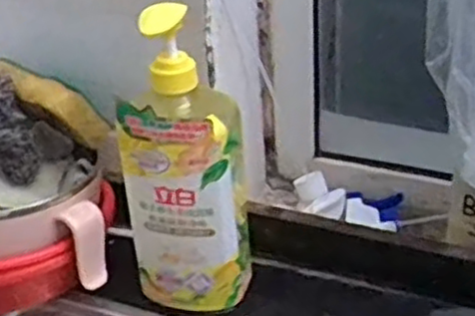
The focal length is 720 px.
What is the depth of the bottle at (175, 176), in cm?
58.6
